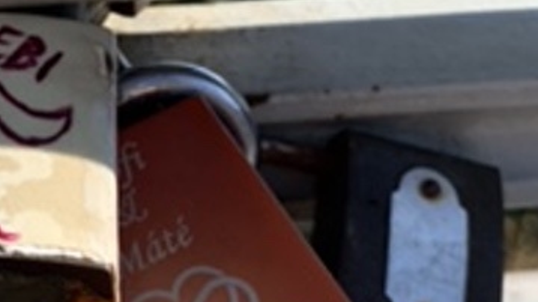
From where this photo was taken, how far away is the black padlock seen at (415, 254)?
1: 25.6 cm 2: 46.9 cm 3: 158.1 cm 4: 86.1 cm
1

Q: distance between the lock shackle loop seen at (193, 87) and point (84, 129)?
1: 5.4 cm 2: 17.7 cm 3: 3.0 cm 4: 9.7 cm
3

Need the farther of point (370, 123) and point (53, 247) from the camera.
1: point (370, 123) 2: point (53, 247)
1

